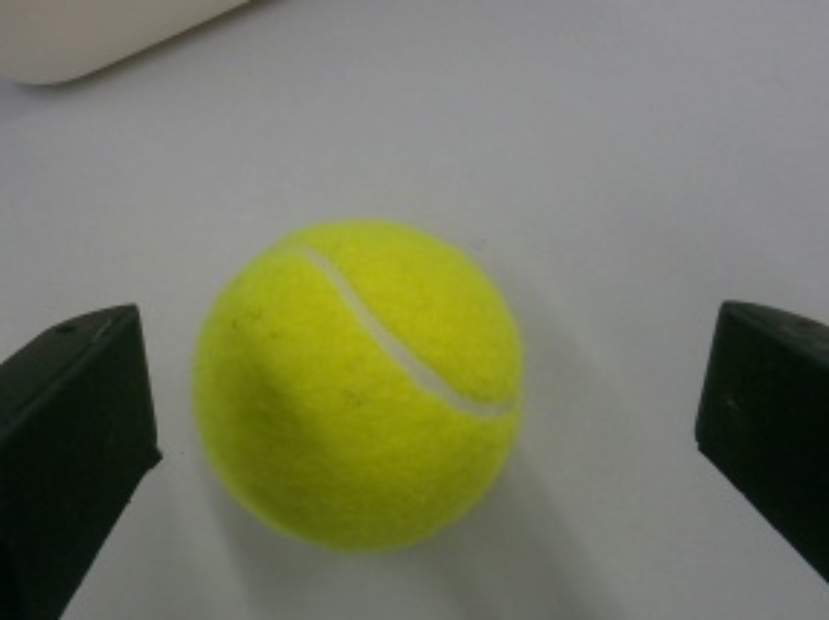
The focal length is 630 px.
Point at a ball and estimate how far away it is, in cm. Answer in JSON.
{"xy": [356, 382], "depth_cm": 10.8}
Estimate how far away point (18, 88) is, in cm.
22.8
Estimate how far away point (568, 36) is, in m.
0.226
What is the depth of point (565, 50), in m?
0.223
